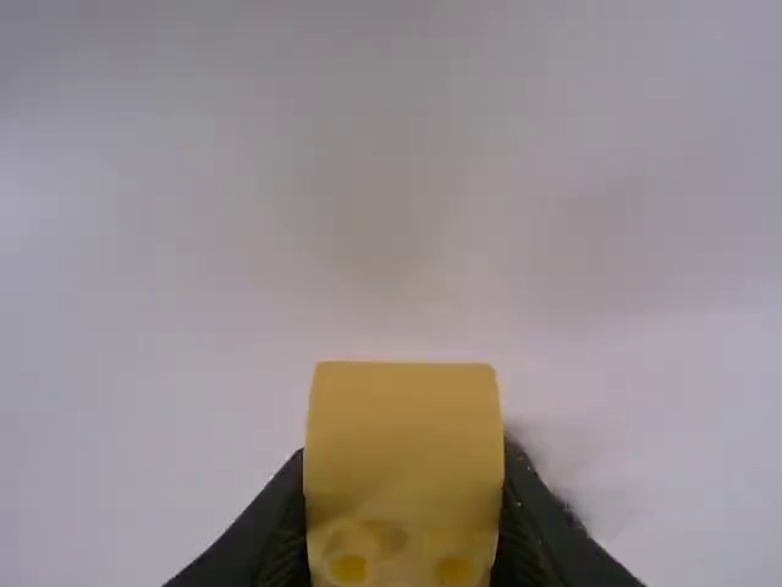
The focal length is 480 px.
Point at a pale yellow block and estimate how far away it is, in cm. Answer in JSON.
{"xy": [403, 451], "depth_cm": 7.8}
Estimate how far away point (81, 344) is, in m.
0.148
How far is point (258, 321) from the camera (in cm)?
14.7
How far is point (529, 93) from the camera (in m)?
0.117
